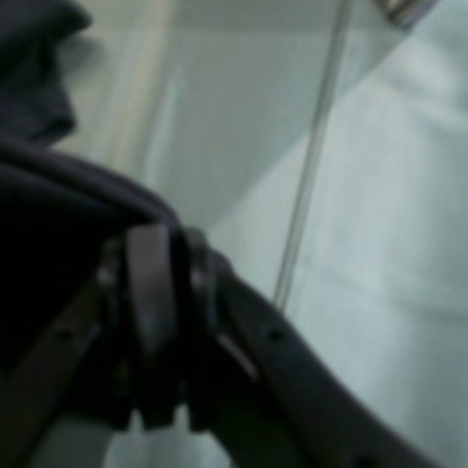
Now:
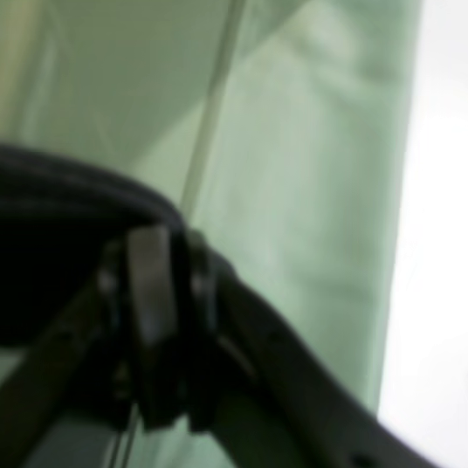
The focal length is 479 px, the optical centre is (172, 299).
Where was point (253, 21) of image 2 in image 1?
[352, 61]
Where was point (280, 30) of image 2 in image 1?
[378, 68]
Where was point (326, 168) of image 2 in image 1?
[429, 198]
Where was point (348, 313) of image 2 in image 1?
[458, 342]
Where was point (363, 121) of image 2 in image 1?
[464, 152]
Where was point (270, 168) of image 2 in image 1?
[373, 199]
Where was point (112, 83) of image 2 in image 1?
[224, 122]
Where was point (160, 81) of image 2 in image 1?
[267, 119]
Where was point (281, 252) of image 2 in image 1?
[387, 280]
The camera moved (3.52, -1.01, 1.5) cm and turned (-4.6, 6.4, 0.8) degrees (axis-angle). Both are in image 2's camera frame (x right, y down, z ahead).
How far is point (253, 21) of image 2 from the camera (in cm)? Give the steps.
Match in image 1: (352, 61)
Lens distortion: small
Without the rotation = (352, 61) rotated by (4.6, -6.4, -0.8) degrees = (296, 18)
Parallax in x = 296 - 253 = 43 px
Pixels from centre = 296 - 172 = 124 px
Depth = (focal length × move right - pixels from centre × move ahead) / parallax = (479 × 3.52 - 124 × 1.5) / 43 = (1686.08 - 186) / 43 = 1500.08 / 43 = 34.9 cm
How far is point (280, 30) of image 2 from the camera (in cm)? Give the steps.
Match in image 1: (378, 68)
Lens distortion: small
Without the rotation = (378, 68) rotated by (4.6, -6.4, -0.8) degrees = (321, 27)
Parallax in x = 321 - 280 = 41 px
Pixels from centre = 321 - 172 = 149 px
Depth = (focal length × move right - pixels from centre × move ahead) / parallax = (479 × 3.52 - 149 × 1.5) / 41 = (1686.08 - 223.5) / 41 = 1462.58 / 41 = 35.7 cm
